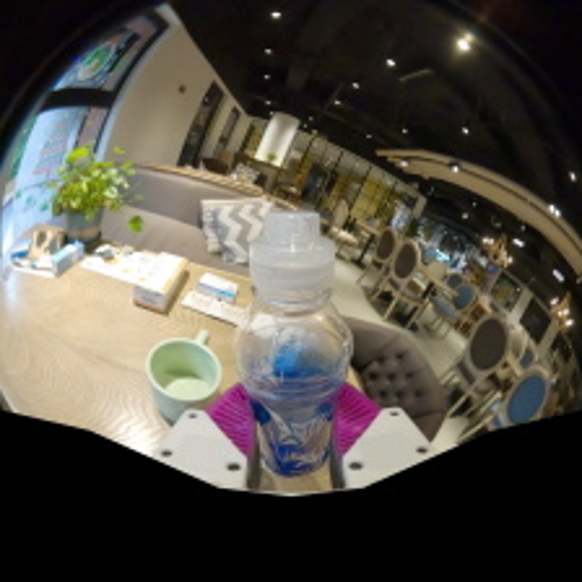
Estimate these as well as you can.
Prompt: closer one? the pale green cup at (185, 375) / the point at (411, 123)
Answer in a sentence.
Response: Measured from the camera, the closer of the pale green cup at (185, 375) and the point at (411, 123) is the pale green cup at (185, 375).

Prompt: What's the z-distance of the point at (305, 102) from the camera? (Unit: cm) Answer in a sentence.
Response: From where the picture was taken, the point at (305, 102) is about 367.5 centimetres away.

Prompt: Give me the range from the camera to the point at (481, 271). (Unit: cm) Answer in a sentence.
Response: The point at (481, 271) is at a depth of 444.3 centimetres.

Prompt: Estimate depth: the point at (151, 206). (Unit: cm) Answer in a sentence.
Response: The estimated depth of the point at (151, 206) from the camera is 126.2 centimetres.

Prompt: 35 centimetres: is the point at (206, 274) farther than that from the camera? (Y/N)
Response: Y

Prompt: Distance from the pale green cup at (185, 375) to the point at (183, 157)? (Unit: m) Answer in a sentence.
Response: The segment joining the point at (183, 157) and the pale green cup at (185, 375) has a length of 4.303 metres.

